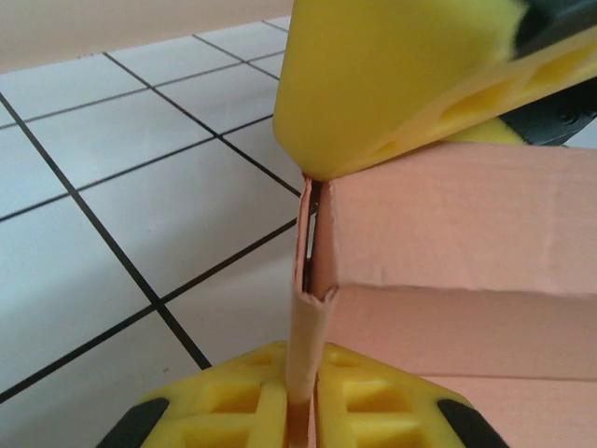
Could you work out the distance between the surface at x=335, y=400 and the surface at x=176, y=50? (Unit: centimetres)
39.9
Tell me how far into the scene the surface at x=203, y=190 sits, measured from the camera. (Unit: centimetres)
21.9
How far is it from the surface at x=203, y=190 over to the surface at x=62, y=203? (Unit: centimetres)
7.8
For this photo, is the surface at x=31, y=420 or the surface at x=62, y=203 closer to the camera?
surface at x=31, y=420
